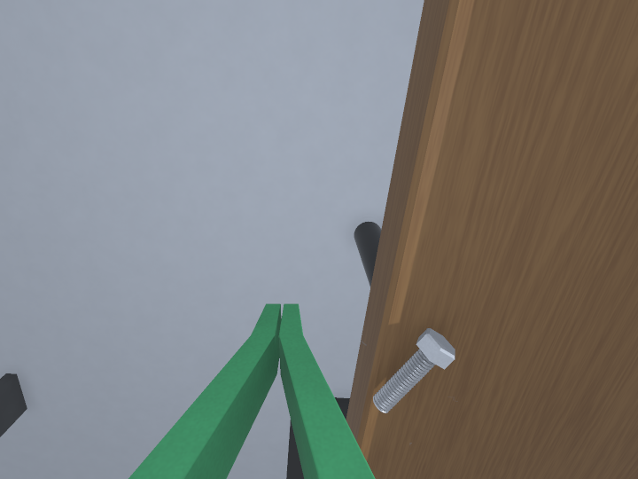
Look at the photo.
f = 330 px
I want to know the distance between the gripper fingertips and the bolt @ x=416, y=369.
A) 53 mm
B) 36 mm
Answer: A
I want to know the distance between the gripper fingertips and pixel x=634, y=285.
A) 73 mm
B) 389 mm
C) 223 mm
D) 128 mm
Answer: D
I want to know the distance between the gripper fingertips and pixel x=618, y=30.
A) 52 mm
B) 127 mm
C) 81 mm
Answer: B
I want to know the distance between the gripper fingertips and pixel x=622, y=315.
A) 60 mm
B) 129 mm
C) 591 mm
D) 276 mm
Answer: B
